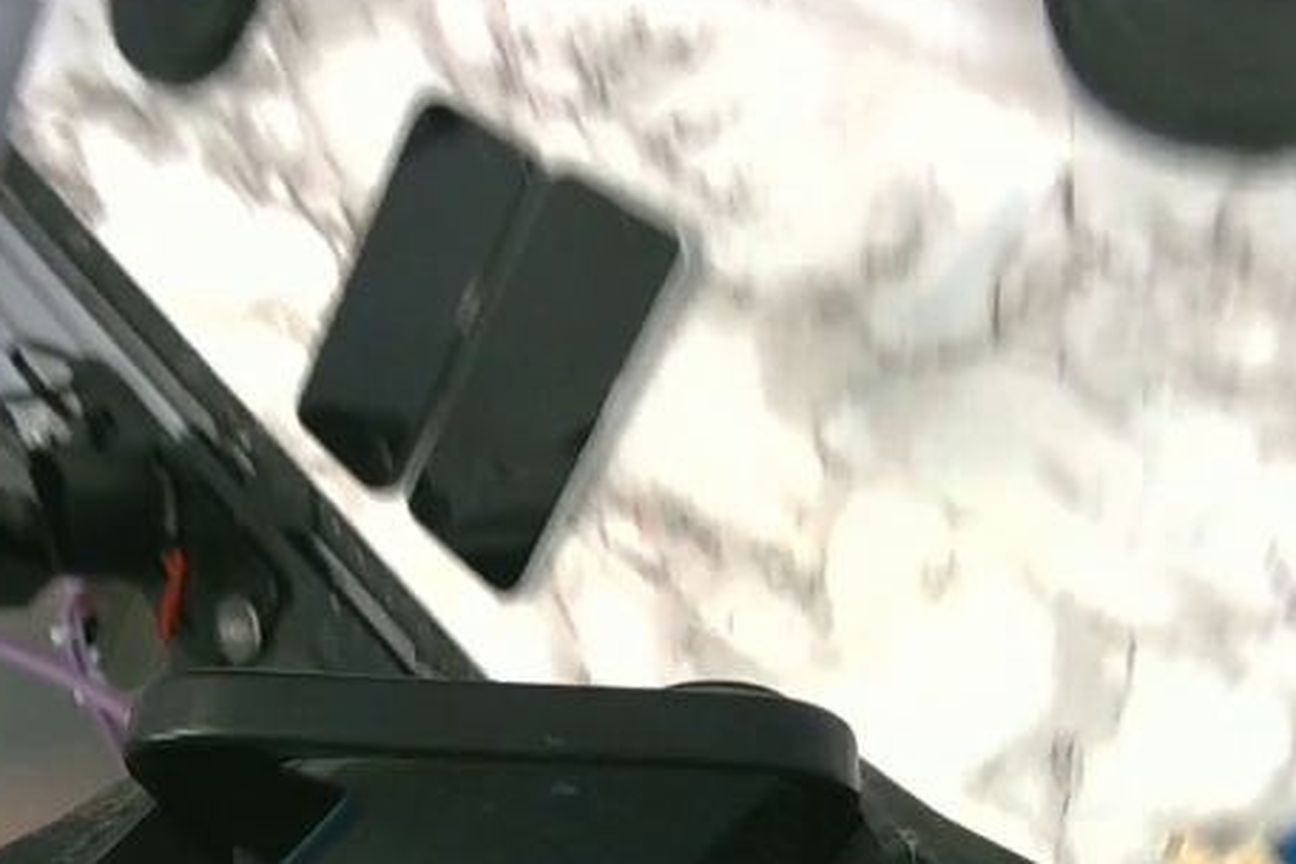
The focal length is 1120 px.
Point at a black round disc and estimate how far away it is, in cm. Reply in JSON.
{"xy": [1249, 32], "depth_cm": 26.3}
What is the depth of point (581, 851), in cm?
11.7
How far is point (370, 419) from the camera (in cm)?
45.2
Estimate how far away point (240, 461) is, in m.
0.52
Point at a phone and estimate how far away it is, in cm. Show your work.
Pixel: (459, 183)
Opposite edges: (339, 460), (483, 130)
Size in the image = sqrt((483 - 339)^2 + (460 - 130)^2) = 360 px
Actual size ≈ 14.2 cm
Distance from the camera = focal length * actual size / size in the image = 1120 * 14.2 / 360 = 44.2 cm
